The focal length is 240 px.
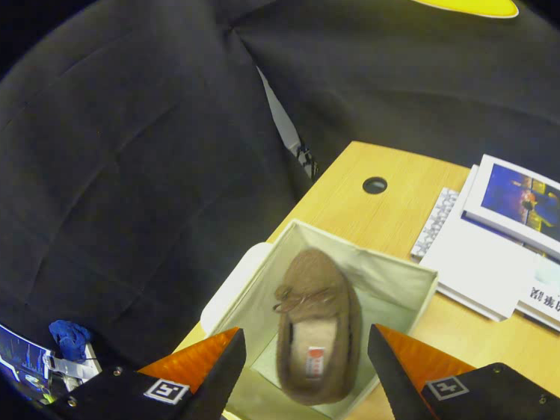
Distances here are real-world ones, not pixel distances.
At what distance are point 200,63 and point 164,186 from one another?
47.7 centimetres

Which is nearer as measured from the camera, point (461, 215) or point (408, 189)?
point (461, 215)

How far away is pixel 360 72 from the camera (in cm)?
52.2

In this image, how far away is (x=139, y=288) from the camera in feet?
2.468

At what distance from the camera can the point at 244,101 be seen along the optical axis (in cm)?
79.2

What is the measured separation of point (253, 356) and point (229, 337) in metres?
0.296

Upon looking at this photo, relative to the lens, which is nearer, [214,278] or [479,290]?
[479,290]

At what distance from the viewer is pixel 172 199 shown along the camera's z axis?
765 mm

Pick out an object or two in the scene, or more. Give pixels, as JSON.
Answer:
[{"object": "open cream fabric storage box", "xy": [397, 276]}]

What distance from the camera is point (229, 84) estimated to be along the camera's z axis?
0.729 meters

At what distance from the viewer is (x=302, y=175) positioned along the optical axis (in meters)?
1.106

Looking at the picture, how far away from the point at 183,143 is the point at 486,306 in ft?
2.832

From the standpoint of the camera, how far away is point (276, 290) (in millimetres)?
319

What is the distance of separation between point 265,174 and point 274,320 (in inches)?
28.55

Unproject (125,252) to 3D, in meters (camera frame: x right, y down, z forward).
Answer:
(-0.523, 0.144, 0.693)

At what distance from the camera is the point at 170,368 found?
8.2cm

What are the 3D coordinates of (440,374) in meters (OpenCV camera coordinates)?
(0.066, 0.078, 0.063)

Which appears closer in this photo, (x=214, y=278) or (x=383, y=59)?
(x=383, y=59)
